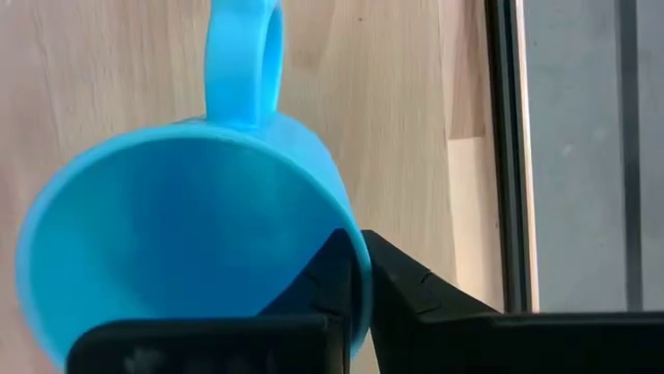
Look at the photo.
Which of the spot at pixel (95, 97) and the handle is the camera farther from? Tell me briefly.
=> My answer is the spot at pixel (95, 97).
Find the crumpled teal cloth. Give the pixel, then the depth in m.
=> No crumpled teal cloth in view, so I can't say.
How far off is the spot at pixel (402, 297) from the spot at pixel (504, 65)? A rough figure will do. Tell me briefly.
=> Roughly 0.35 m.
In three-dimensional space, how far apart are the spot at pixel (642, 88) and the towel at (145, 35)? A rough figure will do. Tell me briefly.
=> I'd need a view that shows the towel, and this one doesn't.
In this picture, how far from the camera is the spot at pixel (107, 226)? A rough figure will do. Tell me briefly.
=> Its depth is about 0.10 m.
